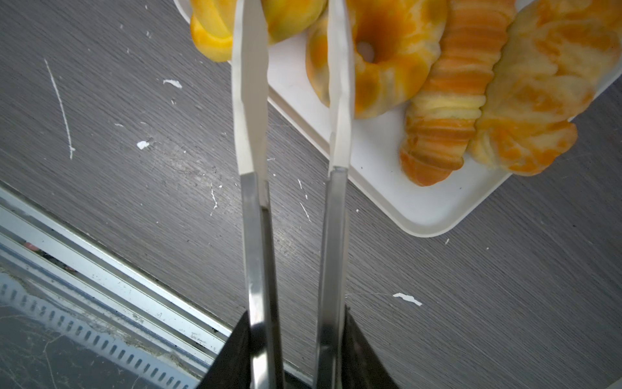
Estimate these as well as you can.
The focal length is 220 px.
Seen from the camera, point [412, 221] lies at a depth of 8 inches.
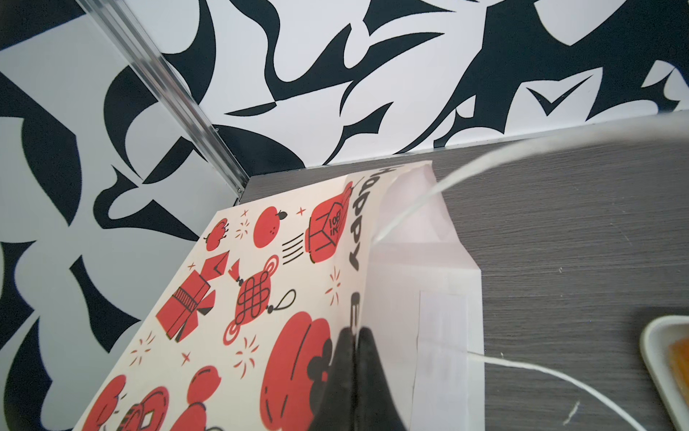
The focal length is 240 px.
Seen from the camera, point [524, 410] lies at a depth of 8 inches.
